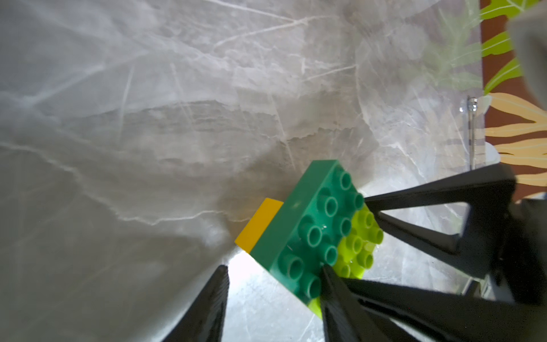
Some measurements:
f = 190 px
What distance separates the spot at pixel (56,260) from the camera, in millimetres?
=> about 74 millimetres
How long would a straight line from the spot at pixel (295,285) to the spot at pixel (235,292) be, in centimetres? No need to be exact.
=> about 5 centimetres
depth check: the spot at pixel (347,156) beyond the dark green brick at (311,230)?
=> yes
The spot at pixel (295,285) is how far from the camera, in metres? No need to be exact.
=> about 0.09 metres
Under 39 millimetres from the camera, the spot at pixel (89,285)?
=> no
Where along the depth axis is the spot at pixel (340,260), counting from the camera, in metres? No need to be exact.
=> about 0.10 metres
